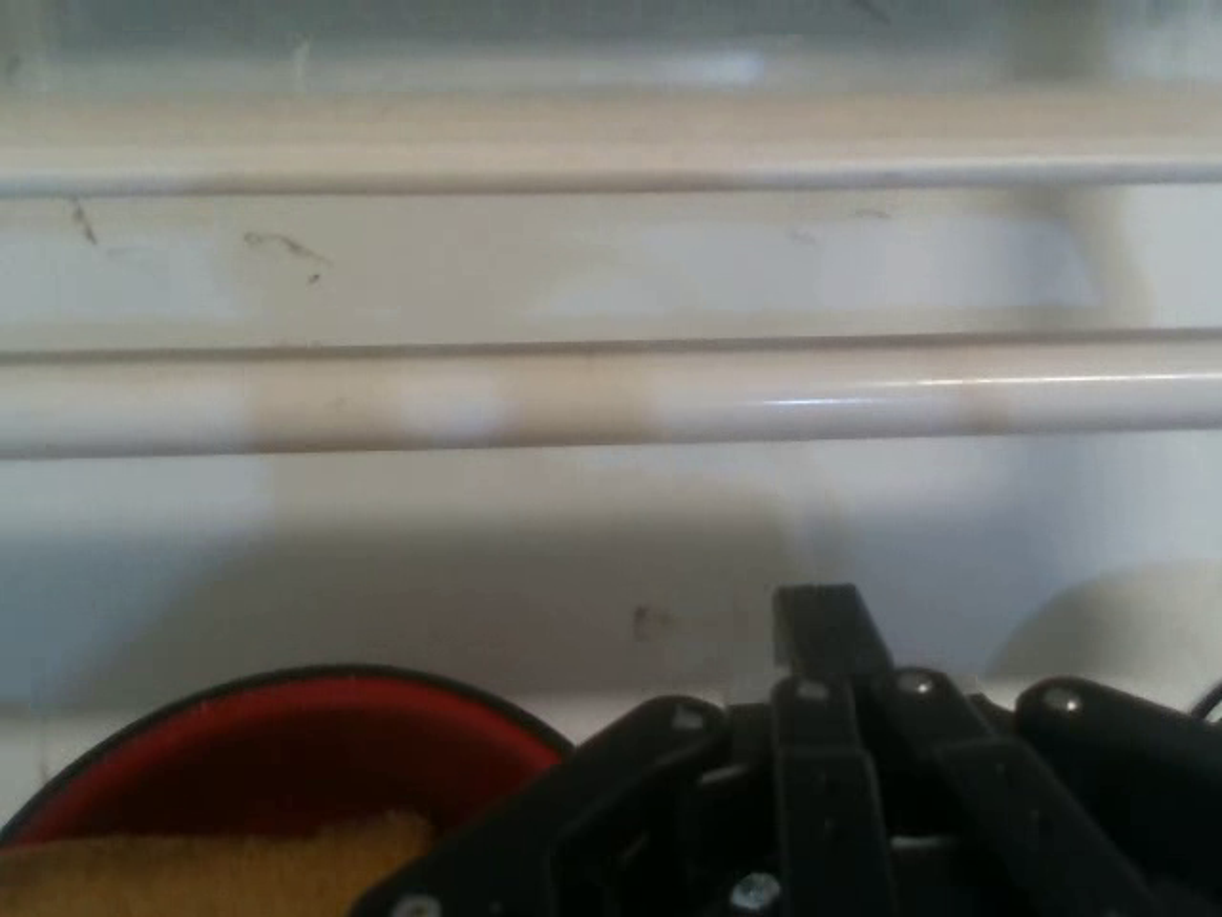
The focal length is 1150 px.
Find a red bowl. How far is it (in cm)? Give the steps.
Location: (287, 753)
Edges: (80, 759), (566, 742)
Apparent size = √((566 - 80)² + (759 - 742)²) = 486 px
True size ≈ 9.6 cm
Depth = focal length · true size / apparent size = 1150 · 9.6 / 486 = 22.7 cm
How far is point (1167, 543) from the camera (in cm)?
32.7
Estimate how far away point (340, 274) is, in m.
0.352
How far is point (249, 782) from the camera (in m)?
0.247
